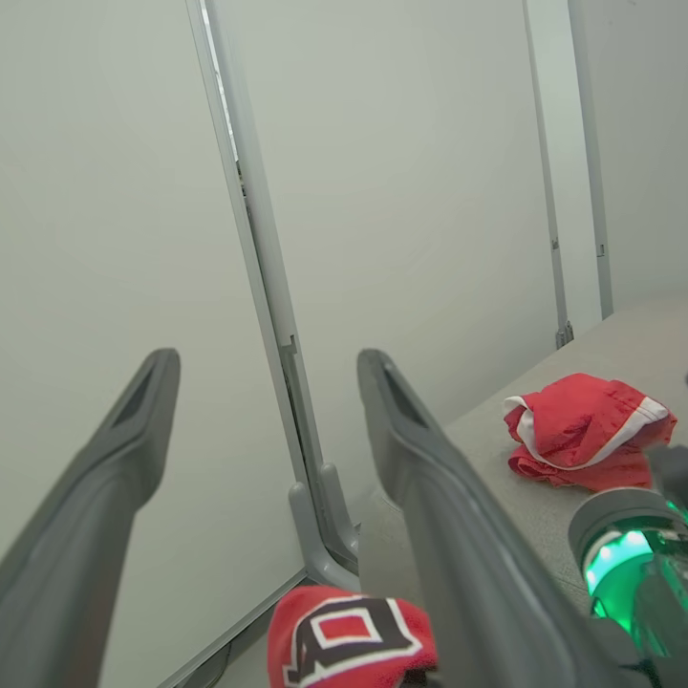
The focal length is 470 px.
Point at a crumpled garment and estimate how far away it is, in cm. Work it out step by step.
Location: (584, 429)
Endpoints: (581, 487), (595, 377)
Apparent span = sqrt((595 - 581)**2 + (487 - 377)**2) = 111 px
Real span ~ 11.1 cm
Depth = focal length * real span / apparent span = 470 * 11.1 / 111 = 47.0 cm
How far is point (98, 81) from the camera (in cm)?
61.4
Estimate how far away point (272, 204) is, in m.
0.79
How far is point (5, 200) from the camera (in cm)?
55.3
